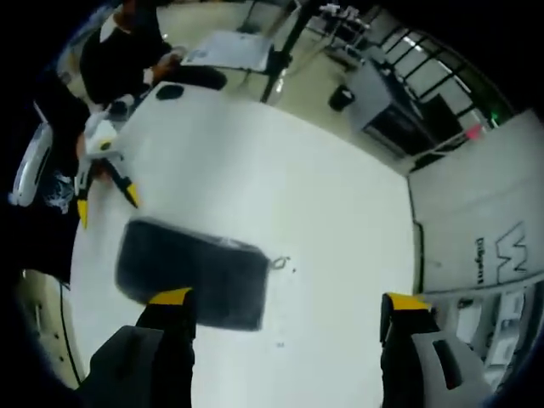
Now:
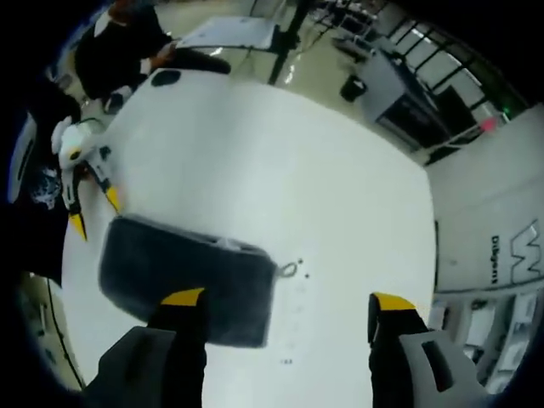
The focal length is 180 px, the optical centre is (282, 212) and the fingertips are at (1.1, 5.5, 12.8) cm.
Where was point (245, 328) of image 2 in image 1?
[242, 313]
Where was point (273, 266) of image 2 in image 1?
[267, 261]
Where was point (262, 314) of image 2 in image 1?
[257, 301]
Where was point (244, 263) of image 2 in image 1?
[242, 258]
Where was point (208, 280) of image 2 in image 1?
[210, 273]
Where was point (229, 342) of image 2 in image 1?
[229, 325]
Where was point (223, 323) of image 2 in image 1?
[224, 307]
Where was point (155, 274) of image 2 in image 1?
[165, 269]
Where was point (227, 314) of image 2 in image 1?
[227, 300]
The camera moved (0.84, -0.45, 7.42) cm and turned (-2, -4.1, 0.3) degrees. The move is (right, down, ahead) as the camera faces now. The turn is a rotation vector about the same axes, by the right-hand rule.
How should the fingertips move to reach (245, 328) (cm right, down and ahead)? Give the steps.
Same point in image 1: (242, 313)
Lens distortion: too large to triangulate
Depth by eye ≈ 26.7 cm
Right of the camera ≈ -6.7 cm
Down from the camera ≈ 20.7 cm
Offset = (right, down, depth) − fingertips = (-6.7, 20.7, 26.7) − (1.1, 5.5, 12.8) = (-7.8, 15.2, 13.9) cm
Between the fingers? no
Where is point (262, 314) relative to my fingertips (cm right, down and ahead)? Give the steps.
Same point in image 1: (257, 301)
Lens distortion: too large to triangulate
Depth by eye ≈ 28.2 cm
Right of the camera ≈ -3.7 cm
Down from the camera ≈ 18.1 cm
Offset = (right, down, depth) − fingertips = (-3.7, 18.1, 28.2) − (1.1, 5.5, 12.8) = (-4.8, 12.6, 15.4) cm
Between the fingers? no
